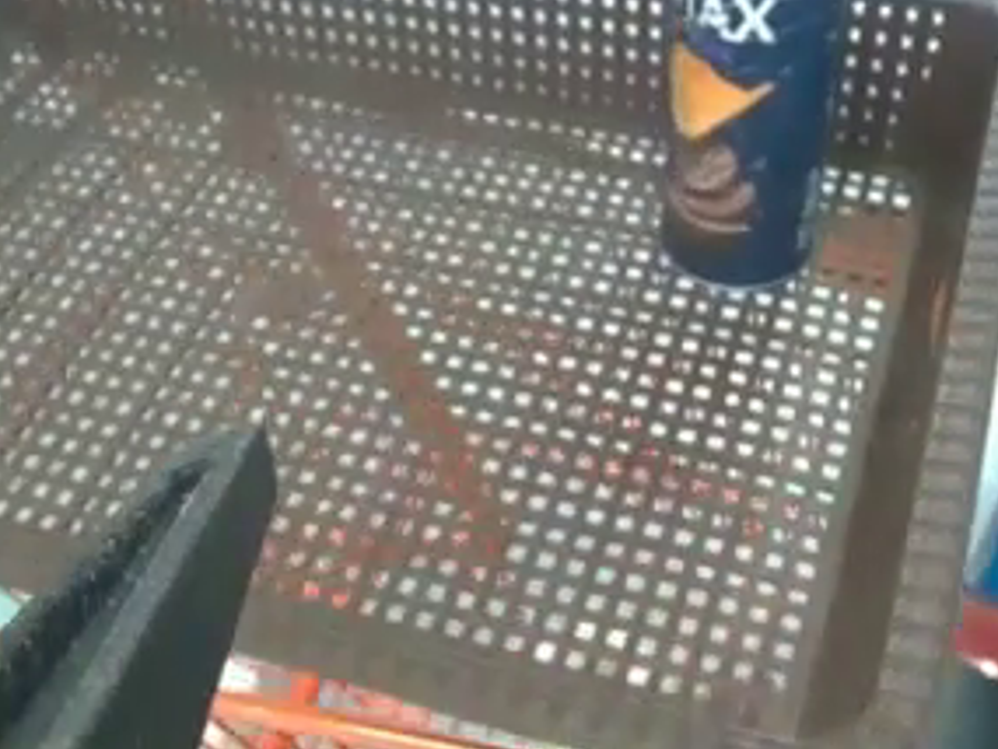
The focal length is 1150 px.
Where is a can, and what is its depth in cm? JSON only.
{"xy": [740, 190], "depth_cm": 41.6}
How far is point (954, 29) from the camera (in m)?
0.453
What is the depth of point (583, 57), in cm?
51.0
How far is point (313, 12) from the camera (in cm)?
53.2
